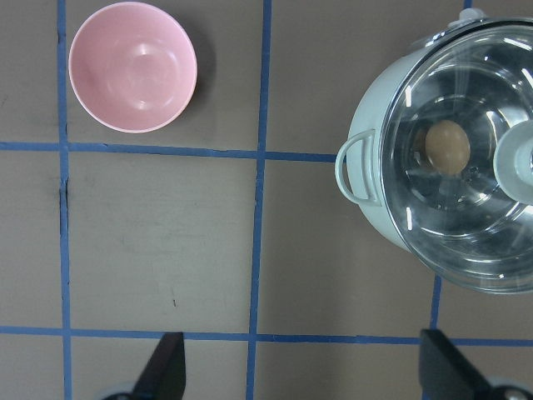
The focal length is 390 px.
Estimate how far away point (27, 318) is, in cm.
49.2
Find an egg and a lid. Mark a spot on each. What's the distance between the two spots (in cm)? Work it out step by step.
Egg: pixel (446, 139), depth ≈ 40.9 cm
Lid: pixel (461, 216), depth ≈ 43.8 cm
Gap across the image ≈ 8.8 cm
Depth gap = 43.8 − 40.9 = 2.9 cm
Total distance = √(gap across the image² + depth gap²) = √(8.8² + 2.9²) = 9.3 cm
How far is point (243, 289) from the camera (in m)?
0.497
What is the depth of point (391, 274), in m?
0.501
